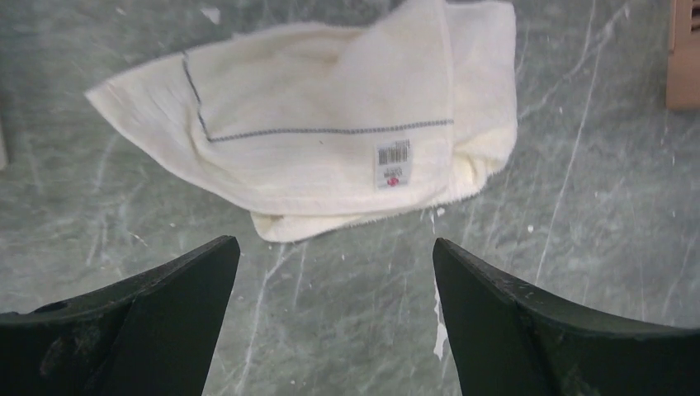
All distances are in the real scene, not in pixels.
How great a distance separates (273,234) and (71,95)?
0.176 m

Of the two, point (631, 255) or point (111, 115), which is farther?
point (631, 255)

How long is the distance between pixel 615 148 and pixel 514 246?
0.172 meters

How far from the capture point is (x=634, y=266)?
1.414 ft

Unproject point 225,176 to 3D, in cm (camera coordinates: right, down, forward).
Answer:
(-9.3, -1.8, 27.0)

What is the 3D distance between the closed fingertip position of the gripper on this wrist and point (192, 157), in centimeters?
16.8

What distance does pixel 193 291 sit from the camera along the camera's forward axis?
4.18 inches

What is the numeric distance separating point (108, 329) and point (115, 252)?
0.787 ft

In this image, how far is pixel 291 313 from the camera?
12.33 inches

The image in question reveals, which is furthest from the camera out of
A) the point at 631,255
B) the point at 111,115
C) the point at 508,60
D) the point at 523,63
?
the point at 631,255

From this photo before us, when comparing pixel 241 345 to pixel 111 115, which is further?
pixel 241 345

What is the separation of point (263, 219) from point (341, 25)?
17.8 cm

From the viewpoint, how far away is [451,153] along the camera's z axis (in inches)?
11.93

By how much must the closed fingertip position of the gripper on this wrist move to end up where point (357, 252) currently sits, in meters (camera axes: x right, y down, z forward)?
(0.014, 0.031, 0.177)

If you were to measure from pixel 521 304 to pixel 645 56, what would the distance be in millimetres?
486

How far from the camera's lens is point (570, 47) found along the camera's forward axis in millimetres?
375

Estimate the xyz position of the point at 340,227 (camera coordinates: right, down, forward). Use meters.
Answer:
(-0.008, 0.024, 0.319)

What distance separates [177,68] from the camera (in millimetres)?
266

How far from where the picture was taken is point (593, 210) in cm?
40.4

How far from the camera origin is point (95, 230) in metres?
0.264

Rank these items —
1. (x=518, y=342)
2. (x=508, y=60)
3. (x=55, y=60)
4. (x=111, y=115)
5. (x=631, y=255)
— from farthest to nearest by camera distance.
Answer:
(x=631, y=255)
(x=508, y=60)
(x=55, y=60)
(x=111, y=115)
(x=518, y=342)

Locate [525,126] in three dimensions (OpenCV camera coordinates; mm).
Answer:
(183, -76, 367)

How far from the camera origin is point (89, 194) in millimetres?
261

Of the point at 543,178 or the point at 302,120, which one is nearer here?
the point at 302,120

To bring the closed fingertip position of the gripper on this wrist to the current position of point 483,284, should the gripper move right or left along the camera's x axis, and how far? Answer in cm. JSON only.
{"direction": "right", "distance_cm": 4.1}

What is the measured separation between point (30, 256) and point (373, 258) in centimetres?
26.5

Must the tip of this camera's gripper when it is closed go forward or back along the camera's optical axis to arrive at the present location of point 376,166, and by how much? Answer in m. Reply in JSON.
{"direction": "forward", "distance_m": 0.134}
